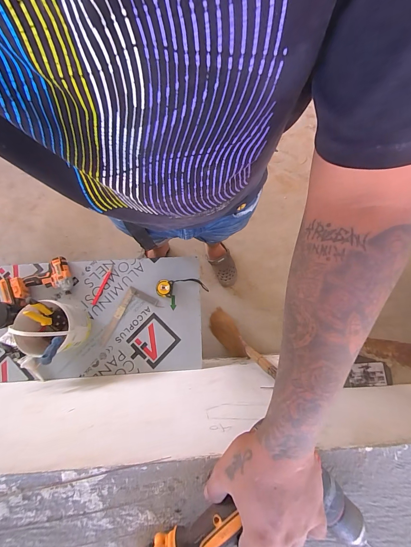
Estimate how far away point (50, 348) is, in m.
0.798
